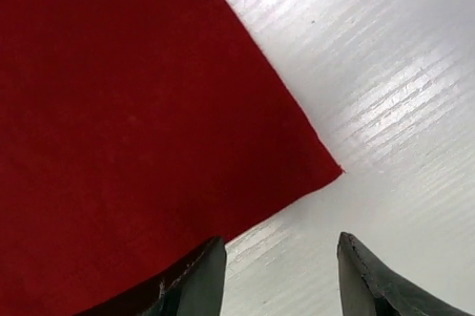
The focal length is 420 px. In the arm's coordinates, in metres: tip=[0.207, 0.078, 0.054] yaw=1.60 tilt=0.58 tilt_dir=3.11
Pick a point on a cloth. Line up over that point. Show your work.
Cloth: pixel (131, 131)
Where the gripper would land: (281, 213)
Offset right in the picture: about -0.060 m
Offset up in the picture: about 0.038 m
Picture right, in the arm's axes = (cos(yaw), sin(yaw)) = (cos(1.60), sin(1.60)) = (-0.029, 1.000)
Picture up, in the arm's axes = (-sin(yaw), cos(yaw)) = (-1.000, -0.029)
Move = offset right * picture right + offset up * picture up = -0.060 * (-0.029, 1.000) + 0.038 * (-1.000, -0.029) = (-0.036, -0.061) m
Target = tip + move = (0.207, 0.078) + (-0.036, -0.061) = (0.171, 0.017) m
Distance to move = sqrt((-0.036)^2 + (-0.061)^2) = 0.071 m
Lined up before the move (within 0.02 m)? 0.071 >= 0.02, so no
